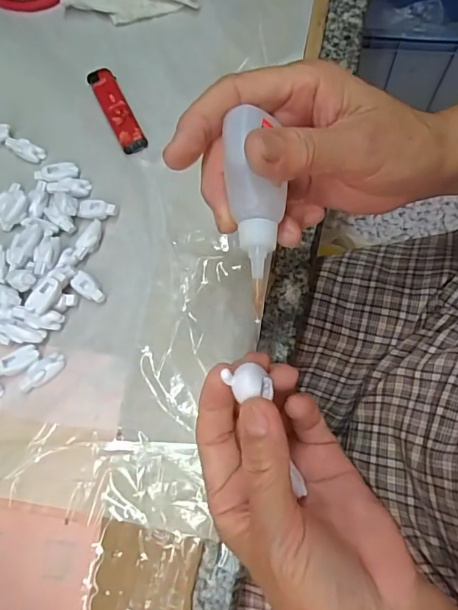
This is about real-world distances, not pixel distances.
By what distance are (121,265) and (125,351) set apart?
0.193 feet

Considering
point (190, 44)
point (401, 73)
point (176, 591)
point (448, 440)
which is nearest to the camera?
point (176, 591)

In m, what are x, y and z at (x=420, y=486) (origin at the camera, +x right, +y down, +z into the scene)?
(0.133, 0.126, 0.312)

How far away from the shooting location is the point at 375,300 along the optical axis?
14.42 inches

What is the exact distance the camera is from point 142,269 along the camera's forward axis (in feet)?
1.001

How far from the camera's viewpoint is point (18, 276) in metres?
0.289

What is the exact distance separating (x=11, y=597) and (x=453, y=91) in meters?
1.211

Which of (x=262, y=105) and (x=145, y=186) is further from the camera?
(x=145, y=186)

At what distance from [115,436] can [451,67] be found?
1117 millimetres

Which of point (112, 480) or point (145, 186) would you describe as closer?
point (112, 480)

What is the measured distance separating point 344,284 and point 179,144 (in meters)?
0.223

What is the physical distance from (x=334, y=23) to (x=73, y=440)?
1.241 ft

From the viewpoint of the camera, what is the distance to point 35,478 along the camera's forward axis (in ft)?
0.877

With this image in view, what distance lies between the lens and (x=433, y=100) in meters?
1.074

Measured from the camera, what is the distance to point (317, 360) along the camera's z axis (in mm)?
377

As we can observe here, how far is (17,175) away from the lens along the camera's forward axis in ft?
1.131

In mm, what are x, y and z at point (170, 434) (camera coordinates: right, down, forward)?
(-33, 74, 270)

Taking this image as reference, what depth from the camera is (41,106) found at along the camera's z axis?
36.2cm

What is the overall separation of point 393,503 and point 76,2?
0.462m

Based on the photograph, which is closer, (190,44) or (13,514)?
(13,514)

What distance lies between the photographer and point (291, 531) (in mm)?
183

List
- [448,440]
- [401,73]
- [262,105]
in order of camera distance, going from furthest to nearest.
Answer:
[401,73] → [448,440] → [262,105]

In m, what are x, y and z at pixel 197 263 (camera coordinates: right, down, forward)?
(-0.020, -0.028, 0.304)
